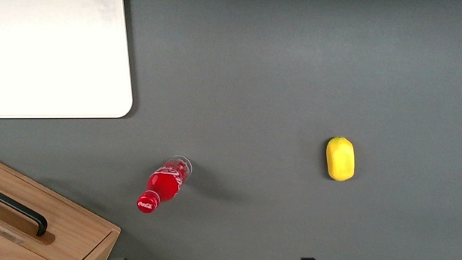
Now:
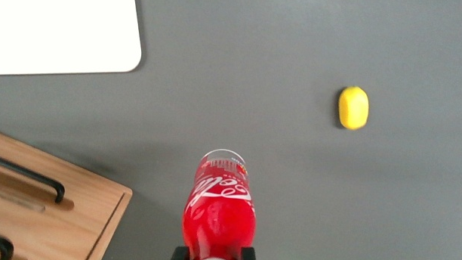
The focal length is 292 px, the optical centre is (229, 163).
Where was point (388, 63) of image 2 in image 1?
[378, 113]
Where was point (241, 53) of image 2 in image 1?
[225, 102]
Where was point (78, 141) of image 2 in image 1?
[75, 179]
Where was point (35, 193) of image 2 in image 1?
[20, 225]
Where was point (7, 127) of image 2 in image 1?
[17, 163]
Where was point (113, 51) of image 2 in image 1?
[109, 100]
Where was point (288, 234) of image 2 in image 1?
out of view
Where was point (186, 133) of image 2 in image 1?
hidden
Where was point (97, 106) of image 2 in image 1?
[93, 148]
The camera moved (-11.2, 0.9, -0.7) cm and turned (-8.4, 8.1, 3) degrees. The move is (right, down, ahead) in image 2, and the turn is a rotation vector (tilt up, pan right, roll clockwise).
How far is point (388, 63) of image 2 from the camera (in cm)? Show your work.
In image 1: (378, 113)
Lens distortion: small
Without the rotation = (378, 113) rotated by (8.4, -8.1, -3) degrees = (330, 65)
Disparity in x = 330 − 388 = -58 px
Pixels from centre = 330 − 229 = 101 px
Depth = (focal length × move right − pixels from centre × move ahead) / disparity = (292 × (-11.2) − 101 × (-0.7)) / (-58) = (-3270.4 − (-70.7)) / (-58) = -3199.7 / (-58) = 55.2 cm
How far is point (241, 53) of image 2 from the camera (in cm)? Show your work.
In image 1: (225, 102)
Lens distortion: small
Without the rotation = (225, 102) rotated by (8.4, -8.1, -3) degrees = (178, 56)
Disparity in x = 178 − 241 = -63 px
Pixels from centre = 178 − 229 = -51 px
Depth = (focal length × move right − pixels from centre × move ahead) / disparity = (292 × (-11.2) − (-51) × (-0.7)) / (-63) = (-3270.4 − 35.7) / (-63) = -3306.1 / (-63) = 52.5 cm
